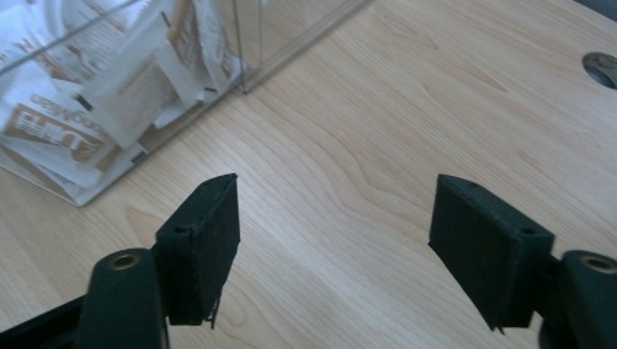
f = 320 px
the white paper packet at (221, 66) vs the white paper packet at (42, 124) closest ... The white paper packet at (42, 124)
